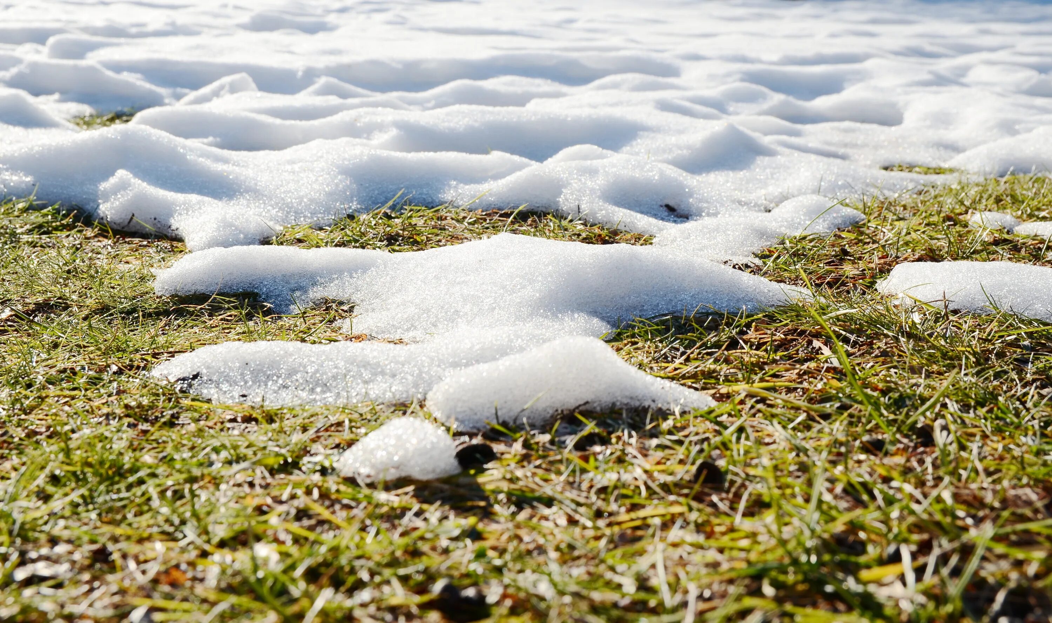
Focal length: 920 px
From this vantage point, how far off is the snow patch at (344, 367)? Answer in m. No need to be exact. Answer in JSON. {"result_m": 0.86}
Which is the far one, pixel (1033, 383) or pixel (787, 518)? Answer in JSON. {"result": "pixel (1033, 383)"}
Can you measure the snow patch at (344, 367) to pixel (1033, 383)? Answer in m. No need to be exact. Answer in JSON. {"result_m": 0.62}
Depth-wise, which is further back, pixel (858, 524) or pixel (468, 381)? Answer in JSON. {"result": "pixel (468, 381)"}
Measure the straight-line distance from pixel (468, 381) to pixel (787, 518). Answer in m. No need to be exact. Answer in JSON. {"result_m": 0.29}
